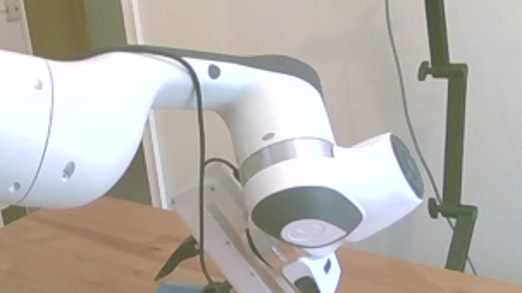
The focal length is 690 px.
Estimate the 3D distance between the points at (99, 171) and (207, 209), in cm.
30.2
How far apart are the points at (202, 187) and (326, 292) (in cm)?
16.9
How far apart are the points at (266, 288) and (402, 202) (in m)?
0.20
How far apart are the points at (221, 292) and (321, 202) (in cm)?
26.0
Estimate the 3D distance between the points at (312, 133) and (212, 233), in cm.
20.5
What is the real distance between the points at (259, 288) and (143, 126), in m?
0.33
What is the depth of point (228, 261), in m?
0.76
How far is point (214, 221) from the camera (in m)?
0.75
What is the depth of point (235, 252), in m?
0.75
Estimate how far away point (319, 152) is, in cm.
59.7
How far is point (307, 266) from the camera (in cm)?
69.6
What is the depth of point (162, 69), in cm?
55.8
